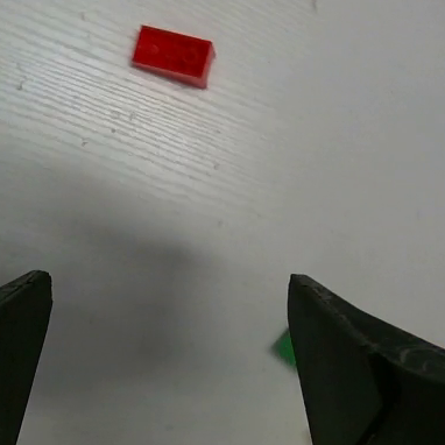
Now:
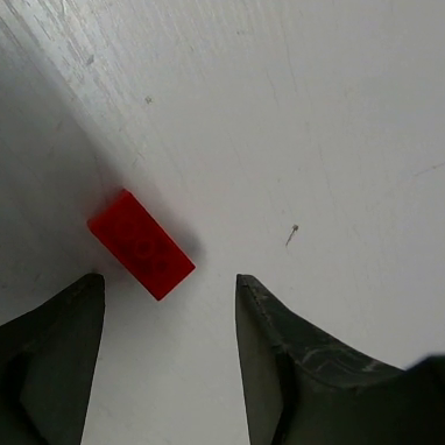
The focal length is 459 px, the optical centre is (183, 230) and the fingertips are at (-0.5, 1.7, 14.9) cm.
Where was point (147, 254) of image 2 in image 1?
[176, 54]
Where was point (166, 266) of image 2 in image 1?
[194, 54]
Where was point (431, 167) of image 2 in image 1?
out of view
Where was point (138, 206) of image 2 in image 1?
[152, 30]
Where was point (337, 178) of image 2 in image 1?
out of view
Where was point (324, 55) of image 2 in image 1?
out of view
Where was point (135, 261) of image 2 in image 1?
[169, 63]
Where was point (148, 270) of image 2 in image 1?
[182, 64]
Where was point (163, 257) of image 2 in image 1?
[190, 49]
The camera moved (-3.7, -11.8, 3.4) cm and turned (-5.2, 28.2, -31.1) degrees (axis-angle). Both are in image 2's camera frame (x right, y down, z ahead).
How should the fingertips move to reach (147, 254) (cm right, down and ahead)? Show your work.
In image 1: (176, 54)
Lens distortion: small
With the camera's turn undone = (176, 54) rotated by (5.2, -28.2, 31.1) degrees = (60, -51)
Disparity in y = -51 - 254 = -305 px
Pixels from centre = -51 - 230 = -281 px
Depth = (focal length * move down - pixels from centre * move ahead) / disparity = (459 * (-11.8) - (-281) * 3.4) / (-305) = (-5416.2 - (-955.4)) / (-305) = -4460.8 / (-305) = 14.6 cm
Right of the camera = (x - centre x) * depth / focal length = (147 - 183) * 14.6 / 459 = -1.1 cm
Down from the camera = (y - centre y) * depth / focal length = (254 - 230) * 14.6 / 459 = 0.8 cm
Offset = (right, down, depth) - fingertips = (-1.1, 0.8, 14.6) - (-0.5, 1.7, 14.9) = (-0.6, -0.9, -0.3) cm
If I closed now, would that point be between the fingertips? yes
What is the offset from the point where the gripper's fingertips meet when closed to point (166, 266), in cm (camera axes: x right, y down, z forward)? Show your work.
In image 1: (194, 54)
Lens distortion: small
With the camera's turn undone = (194, 54) rotated by (5.2, -28.2, 31.1) degrees = (77, -36)
Disparity in y = -36 - 266 = -302 px
Pixels from centre = -36 - 230 = -266 px
Depth = (focal length * move down - pixels from centre * move ahead) / disparity = (459 * (-11.8) - (-266) * 3.4) / (-302) = (-5416.2 - (-904.4)) / (-302) = -4511.8 / (-302) = 14.9 cm
Right of the camera = (x - centre x) * depth / focal length = (166 - 183) * 14.9 / 459 = -0.6 cm
Down from the camera = (y - centre y) * depth / focal length = (266 - 230) * 14.9 / 459 = 1.2 cm
Offset = (right, down, depth) - fingertips = (-0.6, 1.2, 14.9) - (-0.5, 1.7, 14.9) = (-0.1, -0.5, 0.0) cm
If I closed now, would that point be between the fingertips? yes
